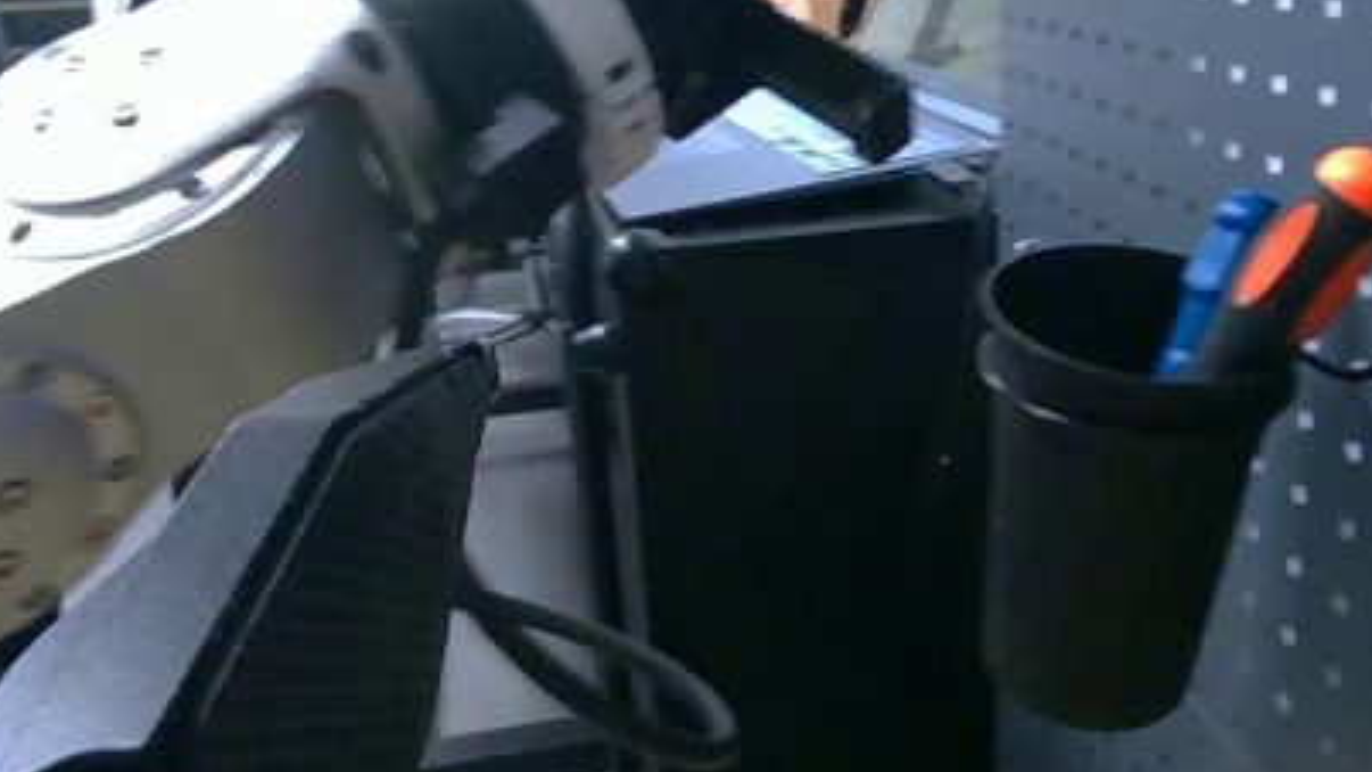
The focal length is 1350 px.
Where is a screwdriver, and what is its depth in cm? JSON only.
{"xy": [1308, 264], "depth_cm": 34.6}
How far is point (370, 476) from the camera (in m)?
0.08
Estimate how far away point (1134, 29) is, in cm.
53.0
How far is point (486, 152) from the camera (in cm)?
20.6
